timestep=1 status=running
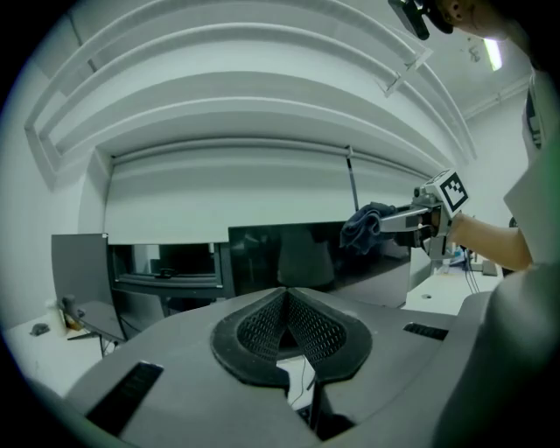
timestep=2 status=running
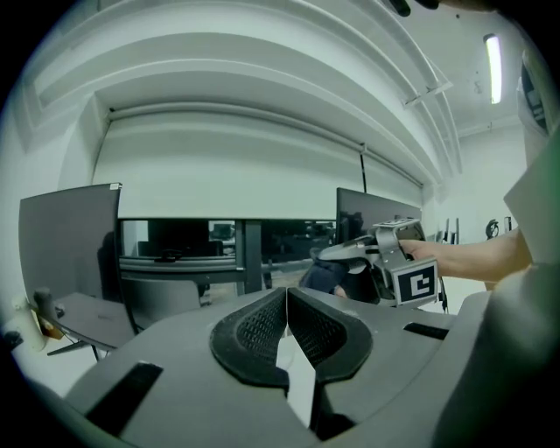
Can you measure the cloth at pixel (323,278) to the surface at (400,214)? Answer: 38.6 centimeters
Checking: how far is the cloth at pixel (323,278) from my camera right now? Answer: 20.8 centimeters
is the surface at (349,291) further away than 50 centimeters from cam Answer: No
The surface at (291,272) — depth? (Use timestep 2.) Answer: 74.8 centimeters
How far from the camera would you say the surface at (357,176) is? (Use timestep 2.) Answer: 90.2 centimeters
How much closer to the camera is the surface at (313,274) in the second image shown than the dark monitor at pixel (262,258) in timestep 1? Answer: 5.6 centimeters
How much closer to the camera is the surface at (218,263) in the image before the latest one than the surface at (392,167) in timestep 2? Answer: 42.8 centimeters
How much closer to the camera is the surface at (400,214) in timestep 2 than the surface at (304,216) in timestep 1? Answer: 39.7 centimeters
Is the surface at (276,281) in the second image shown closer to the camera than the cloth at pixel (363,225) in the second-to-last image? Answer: No
